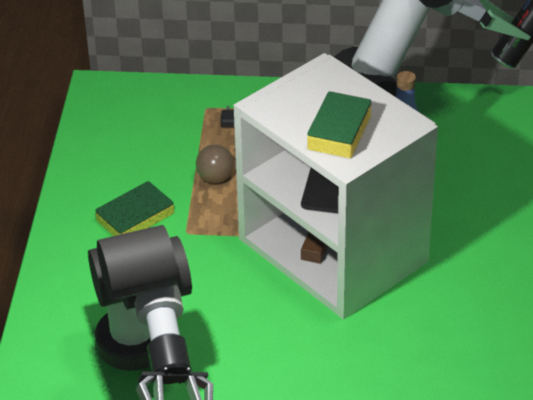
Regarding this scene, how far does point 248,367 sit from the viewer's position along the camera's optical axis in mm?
2545

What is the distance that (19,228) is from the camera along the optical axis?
13.648 ft

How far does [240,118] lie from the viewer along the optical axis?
2569 mm

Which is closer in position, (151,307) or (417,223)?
(151,307)

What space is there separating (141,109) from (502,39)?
664 mm

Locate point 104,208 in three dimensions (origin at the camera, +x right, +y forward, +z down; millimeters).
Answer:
(-273, 2780, 15)

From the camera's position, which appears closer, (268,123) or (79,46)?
(268,123)

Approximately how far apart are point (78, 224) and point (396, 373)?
0.62 m

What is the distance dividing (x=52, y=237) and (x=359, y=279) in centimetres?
53.9

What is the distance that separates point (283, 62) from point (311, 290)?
76.5 cm

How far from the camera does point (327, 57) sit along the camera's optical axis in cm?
264.7

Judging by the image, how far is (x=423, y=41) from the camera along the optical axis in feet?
10.60

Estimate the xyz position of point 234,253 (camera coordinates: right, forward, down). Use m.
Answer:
(-0.053, 2.732, 0.089)

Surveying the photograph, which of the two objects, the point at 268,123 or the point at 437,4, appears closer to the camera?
the point at 268,123

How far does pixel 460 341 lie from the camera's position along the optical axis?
257.9 centimetres

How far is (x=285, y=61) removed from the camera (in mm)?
3290

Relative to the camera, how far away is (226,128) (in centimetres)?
296.9

